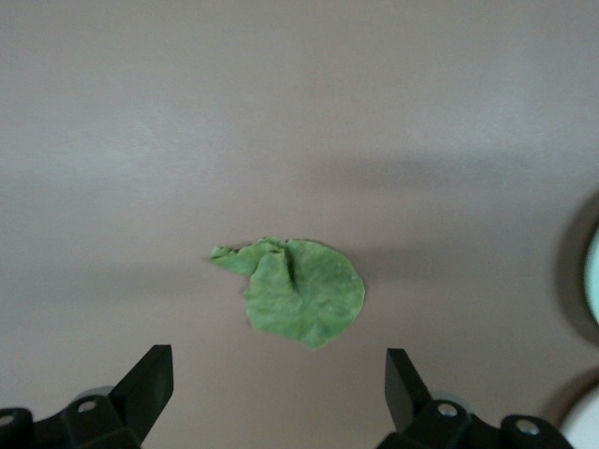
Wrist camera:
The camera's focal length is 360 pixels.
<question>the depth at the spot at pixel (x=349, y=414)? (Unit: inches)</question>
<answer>~14.8 inches</answer>
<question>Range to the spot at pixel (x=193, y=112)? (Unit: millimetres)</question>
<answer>~317 millimetres</answer>
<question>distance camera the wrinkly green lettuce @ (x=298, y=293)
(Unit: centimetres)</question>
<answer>~34.8 centimetres</answer>
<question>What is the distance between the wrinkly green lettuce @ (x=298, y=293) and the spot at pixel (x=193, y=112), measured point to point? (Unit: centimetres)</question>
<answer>~19.0 centimetres</answer>
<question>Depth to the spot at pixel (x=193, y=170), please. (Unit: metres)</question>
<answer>~0.325 metres</answer>
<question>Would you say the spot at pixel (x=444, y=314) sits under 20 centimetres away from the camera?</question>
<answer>no</answer>
